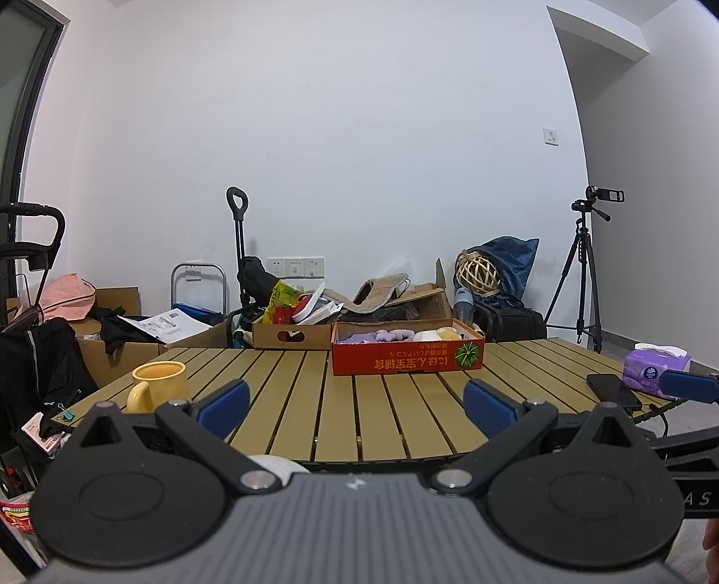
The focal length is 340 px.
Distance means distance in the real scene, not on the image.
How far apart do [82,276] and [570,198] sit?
2726mm

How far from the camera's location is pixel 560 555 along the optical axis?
0.108 ft

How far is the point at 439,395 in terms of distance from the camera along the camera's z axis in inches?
22.71

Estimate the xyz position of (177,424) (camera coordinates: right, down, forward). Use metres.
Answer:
(-0.048, 0.033, 0.076)

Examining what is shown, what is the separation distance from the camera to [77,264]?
57.11 inches

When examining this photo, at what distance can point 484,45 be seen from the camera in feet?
4.425

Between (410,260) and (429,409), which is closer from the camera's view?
(429,409)

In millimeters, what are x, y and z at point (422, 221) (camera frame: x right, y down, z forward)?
(291, -350, 1459)

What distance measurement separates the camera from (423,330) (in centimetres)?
91.0

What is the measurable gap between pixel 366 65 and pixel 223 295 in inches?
52.07

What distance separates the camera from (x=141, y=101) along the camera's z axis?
1361mm

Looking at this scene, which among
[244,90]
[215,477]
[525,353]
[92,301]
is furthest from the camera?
[244,90]

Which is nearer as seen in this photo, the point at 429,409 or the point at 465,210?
the point at 429,409

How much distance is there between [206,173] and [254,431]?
1391mm

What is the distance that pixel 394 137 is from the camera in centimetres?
141.6

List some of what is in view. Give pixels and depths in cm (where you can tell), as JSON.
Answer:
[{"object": "slatted wooden table", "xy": [342, 404], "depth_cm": 55.1}, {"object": "red cardboard box", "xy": [407, 358], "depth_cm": 69.3}, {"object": "purple tissue pack", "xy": [656, 371]}, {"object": "black phone", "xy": [614, 390], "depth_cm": 47.1}, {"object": "brown cardboard box", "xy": [292, 335], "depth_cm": 88.4}, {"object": "tripod", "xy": [584, 279], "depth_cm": 119.8}]

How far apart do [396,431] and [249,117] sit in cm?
154.1

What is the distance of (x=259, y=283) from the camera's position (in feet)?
4.082
